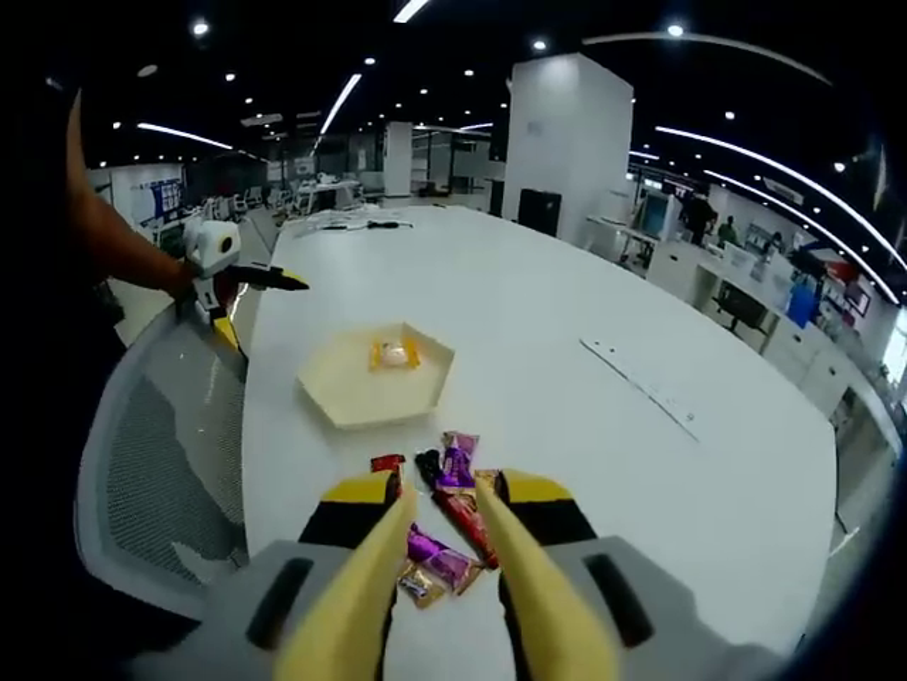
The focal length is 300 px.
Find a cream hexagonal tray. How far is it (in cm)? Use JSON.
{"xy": [357, 396], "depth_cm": 38.1}
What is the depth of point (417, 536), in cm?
22.2
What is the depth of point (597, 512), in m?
0.252
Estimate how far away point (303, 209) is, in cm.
464.8
